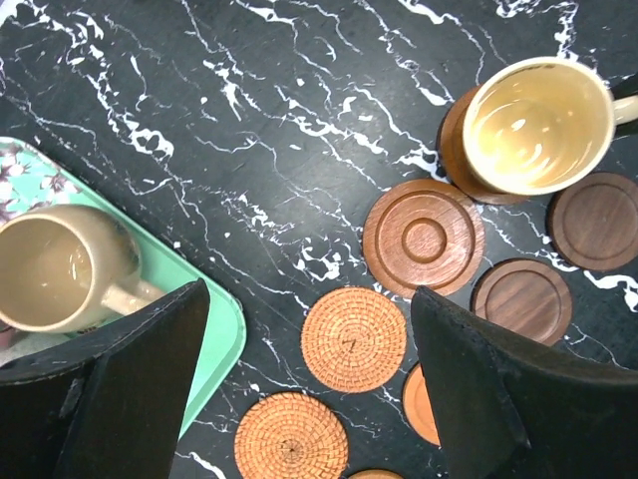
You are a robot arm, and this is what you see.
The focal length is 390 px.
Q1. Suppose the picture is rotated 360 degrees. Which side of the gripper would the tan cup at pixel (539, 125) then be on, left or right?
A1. Right

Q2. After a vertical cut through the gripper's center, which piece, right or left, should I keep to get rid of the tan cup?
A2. Left

